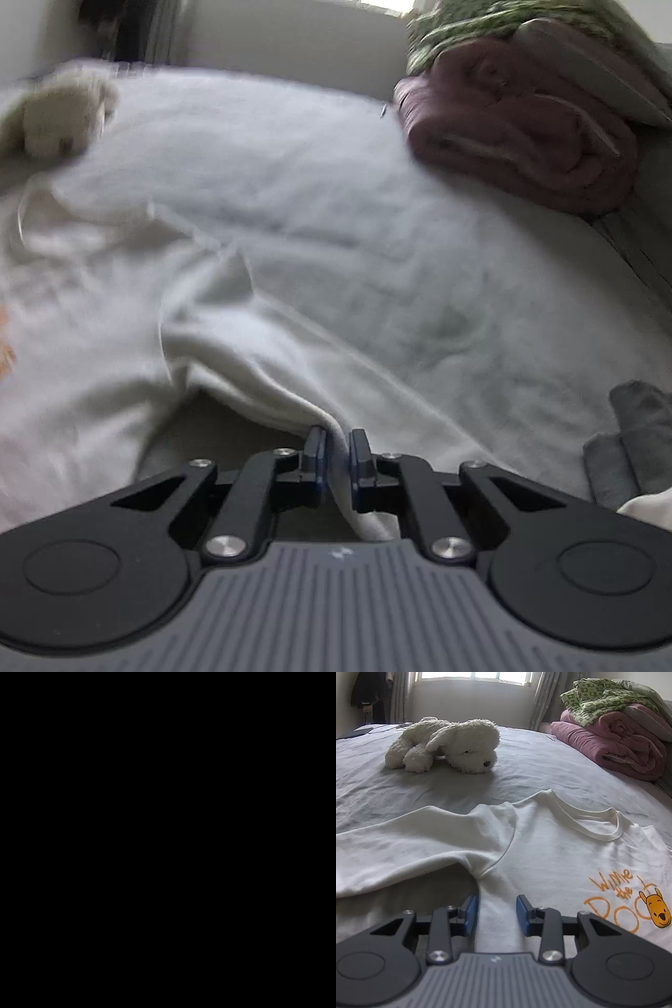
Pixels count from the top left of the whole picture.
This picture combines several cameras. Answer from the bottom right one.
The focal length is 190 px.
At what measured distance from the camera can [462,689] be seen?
1.704 m

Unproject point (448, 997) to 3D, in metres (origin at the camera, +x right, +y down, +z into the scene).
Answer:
(-0.015, 0.044, 0.039)

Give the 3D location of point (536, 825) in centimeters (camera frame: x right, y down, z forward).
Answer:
(4.4, -2.0, 26.0)

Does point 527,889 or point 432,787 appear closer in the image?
point 527,889

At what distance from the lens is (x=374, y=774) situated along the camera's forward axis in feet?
1.105

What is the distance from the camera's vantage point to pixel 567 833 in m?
0.259

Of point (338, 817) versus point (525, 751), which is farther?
point (525, 751)

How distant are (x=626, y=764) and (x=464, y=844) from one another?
3.021 feet

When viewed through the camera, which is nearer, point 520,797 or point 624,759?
point 520,797

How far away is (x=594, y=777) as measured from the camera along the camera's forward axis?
559 millimetres

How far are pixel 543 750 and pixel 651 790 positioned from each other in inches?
21.06

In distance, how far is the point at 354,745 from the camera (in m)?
0.600

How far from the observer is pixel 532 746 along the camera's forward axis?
74.4 centimetres

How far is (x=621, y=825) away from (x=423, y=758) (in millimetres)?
404

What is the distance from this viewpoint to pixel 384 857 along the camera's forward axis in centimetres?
17.8

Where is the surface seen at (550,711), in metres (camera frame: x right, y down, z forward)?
(0.541, -1.481, 1.829)

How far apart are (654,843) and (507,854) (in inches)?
11.83

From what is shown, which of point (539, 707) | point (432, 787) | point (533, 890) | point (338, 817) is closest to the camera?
point (533, 890)

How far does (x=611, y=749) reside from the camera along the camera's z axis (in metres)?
0.717

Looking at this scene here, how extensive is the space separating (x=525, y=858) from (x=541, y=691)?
2.271 meters

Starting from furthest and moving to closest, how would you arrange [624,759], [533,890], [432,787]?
1. [624,759]
2. [432,787]
3. [533,890]

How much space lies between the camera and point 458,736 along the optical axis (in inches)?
13.48

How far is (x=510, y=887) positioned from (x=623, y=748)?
0.921m
